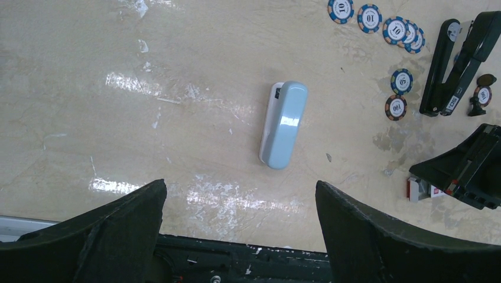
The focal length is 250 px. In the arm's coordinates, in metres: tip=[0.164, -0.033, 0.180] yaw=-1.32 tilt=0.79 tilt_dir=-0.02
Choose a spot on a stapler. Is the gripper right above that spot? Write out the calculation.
Stapler: pixel (467, 40)
Going straight down, the gripper lands at: (209, 151)
Gap right in the picture ~ 0.355 m
Gap up in the picture ~ 0.155 m
Picture right, in the arm's axes = (cos(yaw), sin(yaw)) = (cos(-1.32), sin(-1.32)) = (0.248, -0.969)
Picture up, in the arm's axes = (-sin(yaw), cos(yaw)) = (0.969, 0.248)
Move = gap right * picture right + gap up * picture up = 0.355 * (0.248, -0.969) + 0.155 * (0.969, 0.248) = (0.238, -0.306) m
New position = tip + move = (0.164, -0.033) + (0.238, -0.306) = (0.402, -0.339) m
Length of the move = sqrt(0.238**2 + (-0.306)**2) = 0.388 m
Lined up (within 0.02 m)? 0.388 >= 0.02, so no
